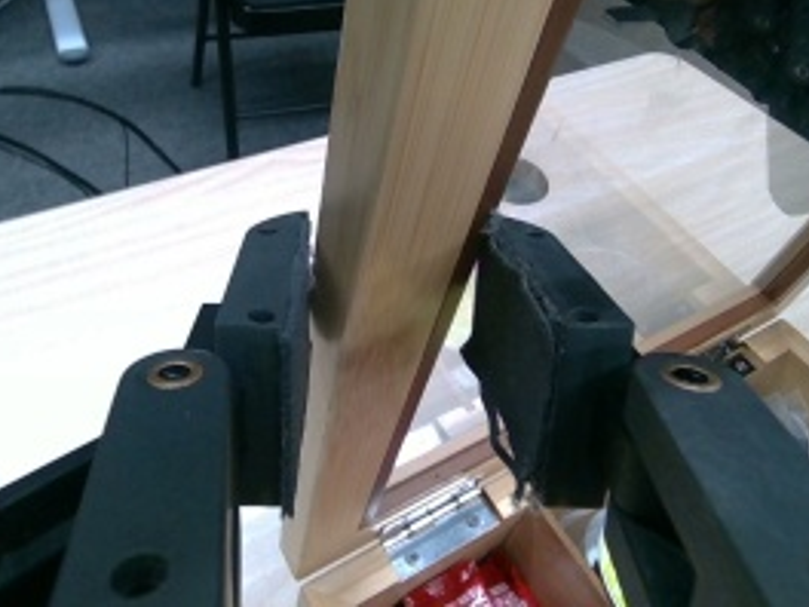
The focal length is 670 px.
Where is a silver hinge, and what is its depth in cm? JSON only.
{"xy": [455, 516], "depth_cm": 20.9}
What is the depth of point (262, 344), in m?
0.08
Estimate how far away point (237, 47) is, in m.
1.69
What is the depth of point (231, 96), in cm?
114.7
